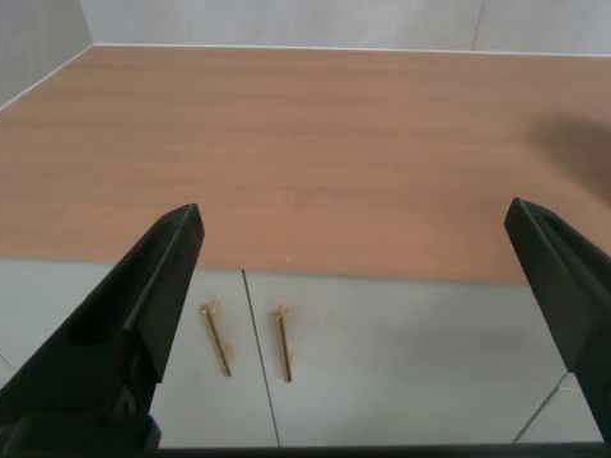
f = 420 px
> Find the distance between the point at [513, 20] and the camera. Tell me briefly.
The depth is 784 mm.
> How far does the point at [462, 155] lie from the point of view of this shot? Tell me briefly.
Its depth is about 538 mm.
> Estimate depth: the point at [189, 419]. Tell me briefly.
The camera is 758 mm from the point at [189, 419].
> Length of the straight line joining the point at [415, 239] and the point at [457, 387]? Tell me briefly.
My estimate is 293 mm.
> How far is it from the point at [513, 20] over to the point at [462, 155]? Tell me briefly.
About 439 mm.
